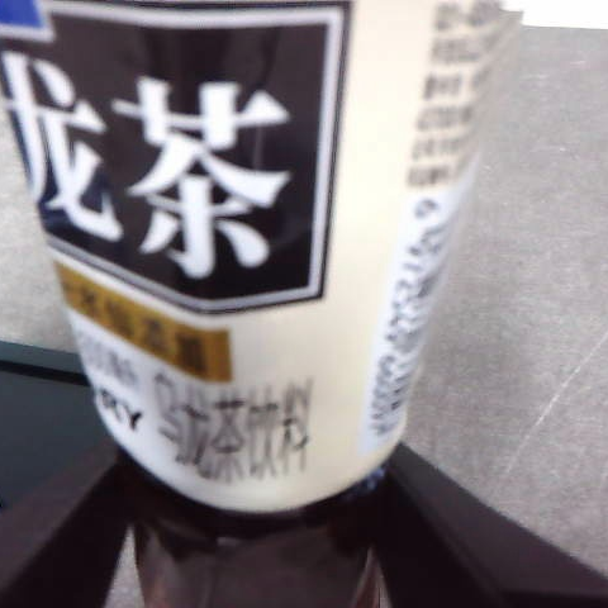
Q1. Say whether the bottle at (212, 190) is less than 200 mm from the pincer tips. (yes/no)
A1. yes

